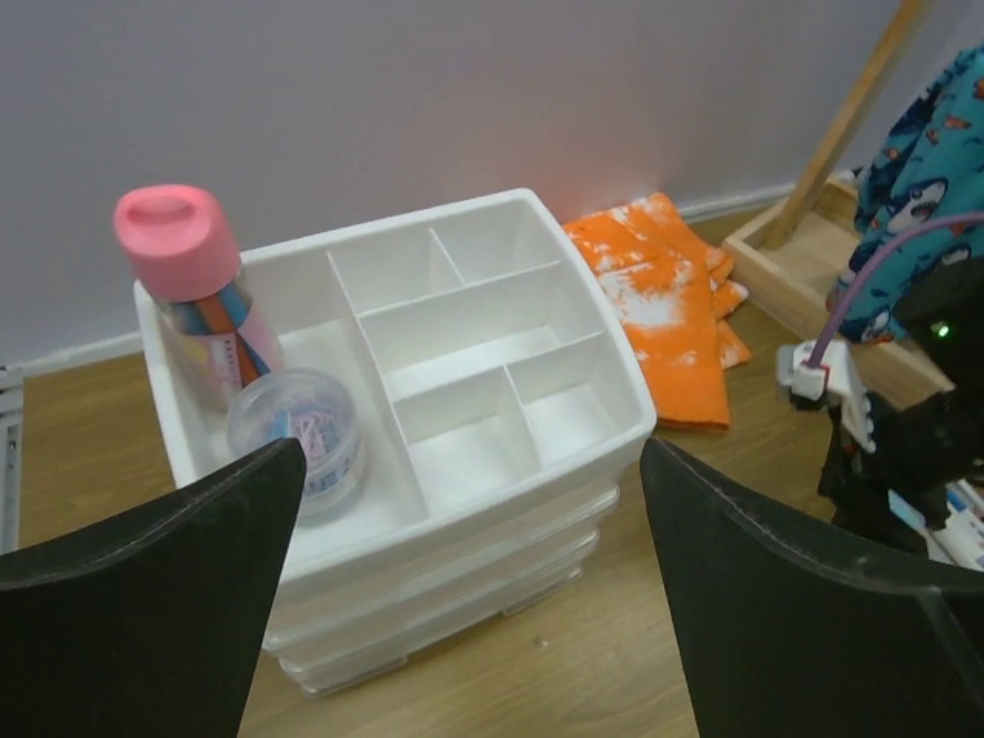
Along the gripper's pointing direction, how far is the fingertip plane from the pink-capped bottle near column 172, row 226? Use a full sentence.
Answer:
The along-axis distance from the fingertips to the pink-capped bottle near column 172, row 226 works out to 118 millimeters.
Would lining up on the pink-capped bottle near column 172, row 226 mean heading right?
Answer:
No
